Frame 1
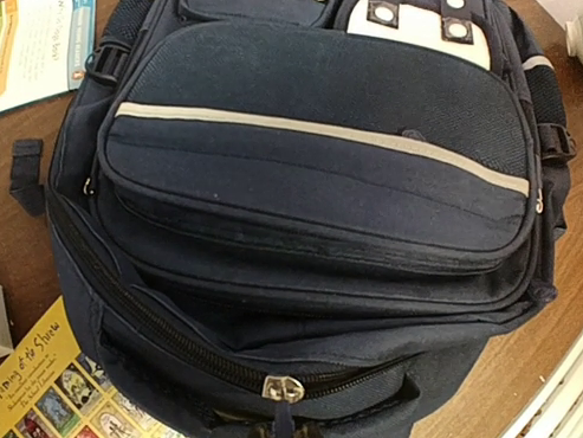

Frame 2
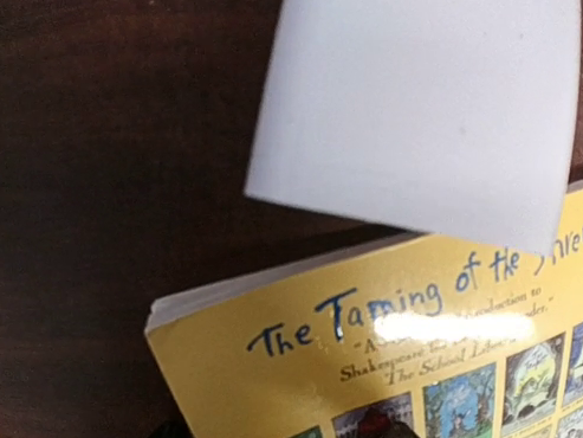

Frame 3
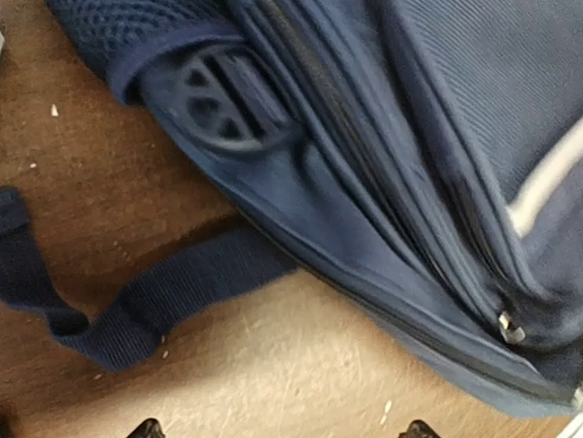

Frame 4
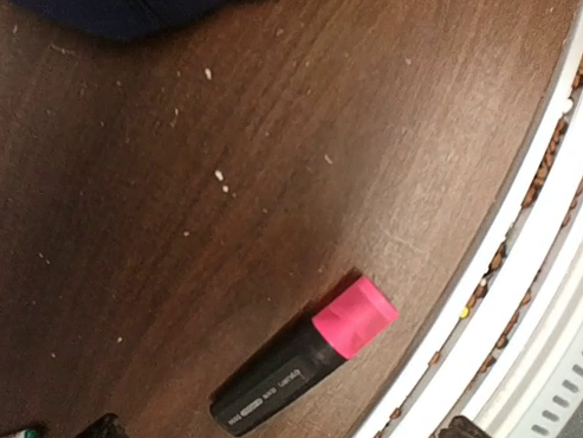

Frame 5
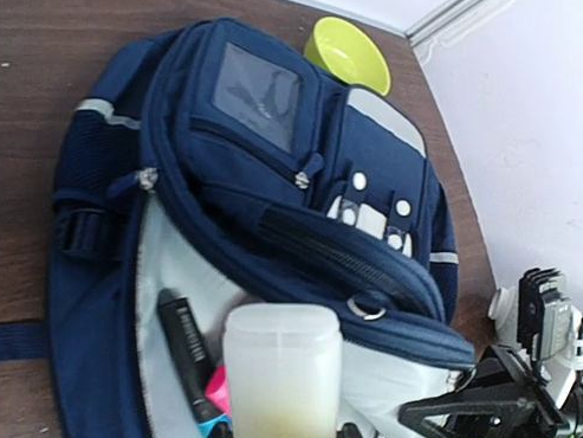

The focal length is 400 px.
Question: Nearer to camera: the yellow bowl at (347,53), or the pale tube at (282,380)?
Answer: the pale tube

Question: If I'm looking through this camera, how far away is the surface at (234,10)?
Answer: ~41.9 centimetres

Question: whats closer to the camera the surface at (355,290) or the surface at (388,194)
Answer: the surface at (355,290)

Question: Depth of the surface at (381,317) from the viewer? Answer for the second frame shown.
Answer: ~8.0 centimetres

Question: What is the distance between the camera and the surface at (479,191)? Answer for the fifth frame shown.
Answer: ~64.5 centimetres

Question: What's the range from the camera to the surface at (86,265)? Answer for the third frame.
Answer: ~12.8 centimetres

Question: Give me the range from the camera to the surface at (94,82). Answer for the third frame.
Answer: ~13.1 centimetres

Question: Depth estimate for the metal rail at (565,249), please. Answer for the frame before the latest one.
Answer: ~18.5 centimetres

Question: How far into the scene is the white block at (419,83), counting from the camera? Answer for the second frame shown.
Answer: ~4.9 centimetres

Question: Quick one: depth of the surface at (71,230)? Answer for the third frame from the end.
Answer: ~12.6 centimetres

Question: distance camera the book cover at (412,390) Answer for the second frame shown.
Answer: ~8.6 centimetres

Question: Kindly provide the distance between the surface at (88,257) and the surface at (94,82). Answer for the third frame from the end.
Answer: ~6.5 centimetres

